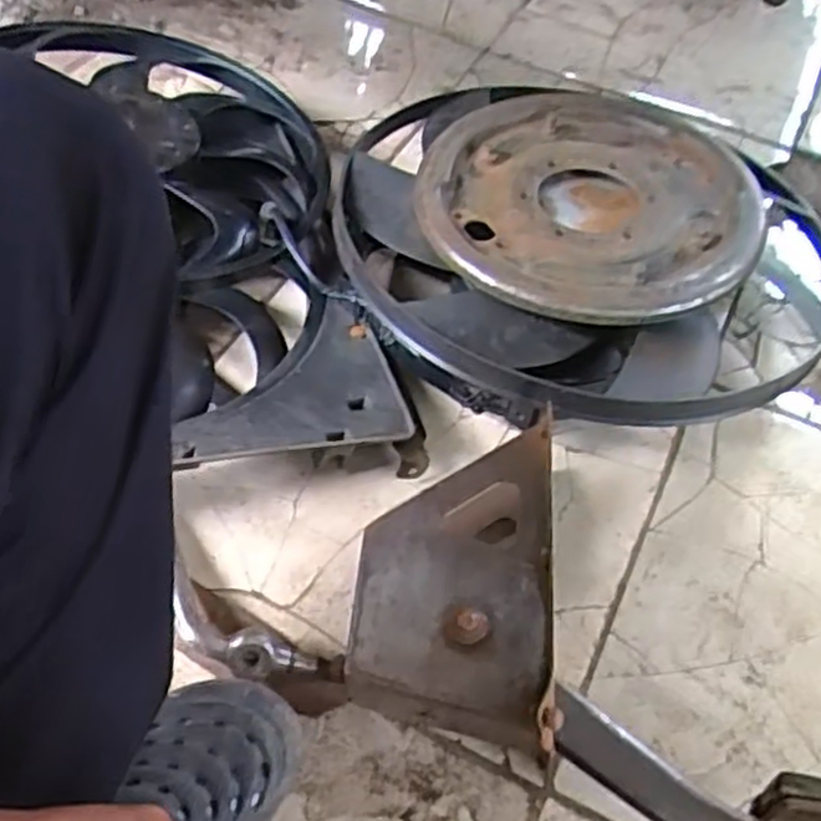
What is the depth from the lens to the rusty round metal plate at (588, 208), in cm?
71.8
